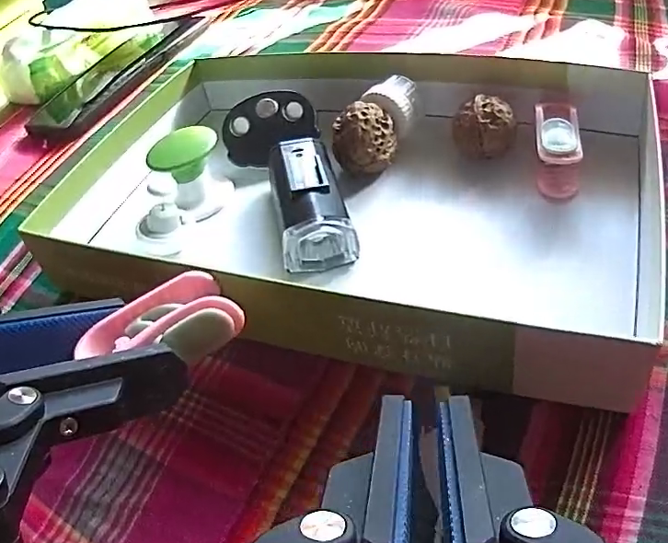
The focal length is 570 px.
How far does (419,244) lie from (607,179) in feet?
0.279

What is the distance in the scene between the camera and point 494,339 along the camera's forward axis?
0.142 m

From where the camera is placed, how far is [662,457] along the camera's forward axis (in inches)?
5.29

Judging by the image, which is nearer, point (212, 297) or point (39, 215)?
point (212, 297)

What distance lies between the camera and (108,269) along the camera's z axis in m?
0.201

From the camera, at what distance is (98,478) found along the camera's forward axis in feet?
0.564

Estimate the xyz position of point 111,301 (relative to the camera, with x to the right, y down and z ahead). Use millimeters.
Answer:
(-69, 9, 166)

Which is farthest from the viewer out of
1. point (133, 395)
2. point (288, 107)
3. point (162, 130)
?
point (162, 130)

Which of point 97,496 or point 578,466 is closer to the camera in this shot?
point 578,466

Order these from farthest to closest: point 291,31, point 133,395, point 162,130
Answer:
point 291,31
point 162,130
point 133,395

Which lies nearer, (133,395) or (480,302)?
(133,395)

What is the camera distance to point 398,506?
85 millimetres

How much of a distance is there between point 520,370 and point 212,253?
0.137 m

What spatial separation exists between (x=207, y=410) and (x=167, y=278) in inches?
1.80

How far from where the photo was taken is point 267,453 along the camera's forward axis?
16.7 cm

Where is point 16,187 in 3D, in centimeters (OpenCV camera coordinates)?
(-21.2, -5.4, 33.1)

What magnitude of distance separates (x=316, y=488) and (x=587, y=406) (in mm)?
83

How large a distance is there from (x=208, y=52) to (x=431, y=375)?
1.079 feet

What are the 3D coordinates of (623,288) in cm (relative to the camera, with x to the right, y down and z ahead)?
(9.8, 0.6, 17.5)

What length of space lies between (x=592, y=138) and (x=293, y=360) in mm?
162

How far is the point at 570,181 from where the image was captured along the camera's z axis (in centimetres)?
20.6

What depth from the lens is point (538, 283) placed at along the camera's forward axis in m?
0.185

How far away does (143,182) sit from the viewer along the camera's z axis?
0.933 ft
